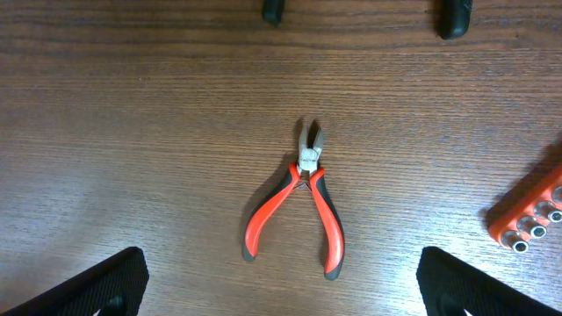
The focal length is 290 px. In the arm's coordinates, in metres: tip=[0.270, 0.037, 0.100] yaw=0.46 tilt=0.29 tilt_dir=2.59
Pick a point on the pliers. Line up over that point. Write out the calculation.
Pliers: at (309, 154)
Going straight down, the gripper lands at: (302, 181)
Offset right in the picture ≈ 0.004 m
Offset up in the picture ≈ 0.019 m
Picture right, in the arm's axes = (cos(yaw), sin(yaw)) = (cos(0.46), sin(0.46)) = (0.896, 0.444)
Picture up, in the arm's axes = (-sin(yaw), cos(yaw)) = (-0.444, 0.896)
Move = offset right * picture right + offset up * picture up = 0.004 * (0.896, 0.444) + 0.019 * (-0.444, 0.896) = (-0.005, 0.019) m
New position = tip + move = (0.270, 0.037) + (-0.005, 0.019) = (0.265, 0.056) m
Distance to move = sqrt((-0.005)^2 + 0.019^2) = 0.01965 m
Lined up before the move (within 0.02 m)? 0.01965 < 0.02, so yes
